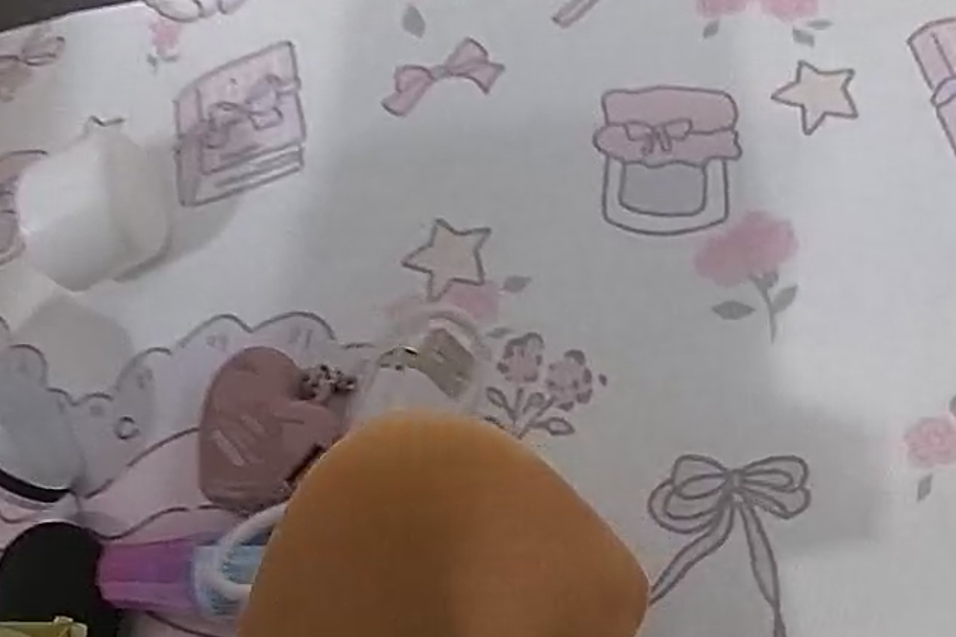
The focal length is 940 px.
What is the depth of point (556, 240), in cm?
19.9
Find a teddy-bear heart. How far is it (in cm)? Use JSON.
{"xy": [262, 429], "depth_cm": 18.5}
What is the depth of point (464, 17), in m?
0.21
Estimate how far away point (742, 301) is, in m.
0.19
